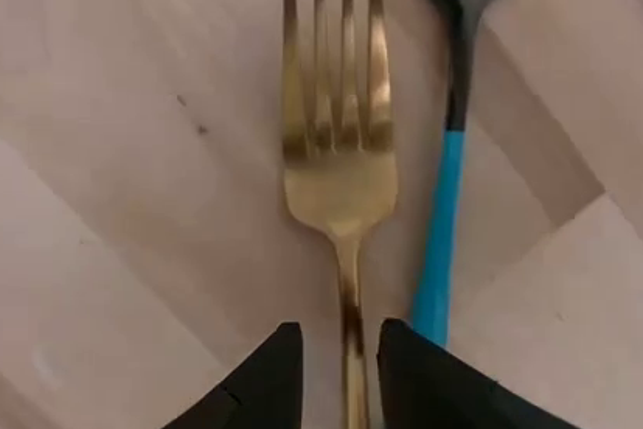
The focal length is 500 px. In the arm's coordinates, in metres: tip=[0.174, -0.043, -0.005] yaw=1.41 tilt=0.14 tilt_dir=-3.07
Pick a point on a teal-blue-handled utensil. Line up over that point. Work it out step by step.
Teal-blue-handled utensil: pixel (441, 235)
Going straight down, the gripper lands at: (344, 330)
Gap right in the image ≈ 0.020 m
Gap up in the image ≈ 0.022 m
Image right, in the arm's axes = (cos(yaw), sin(yaw)) = (cos(1.41), sin(1.41)) = (0.160, 0.987)
Image up, in the arm's axes = (-sin(yaw), cos(yaw)) = (-0.987, 0.160)
Move = gap right × image right + gap up × image up = 0.020 × (0.160, 0.987) + 0.022 × (-0.987, 0.160) = (-0.019, 0.023) m
Target = tip + move = (0.174, -0.043) + (-0.019, 0.023) = (0.155, -0.020) m
Length of the move = √((-0.019)² + 0.023²) = 0.030 m
Lined up before moving (within 0.02 m)? 0.030 ≥ 0.02, so no
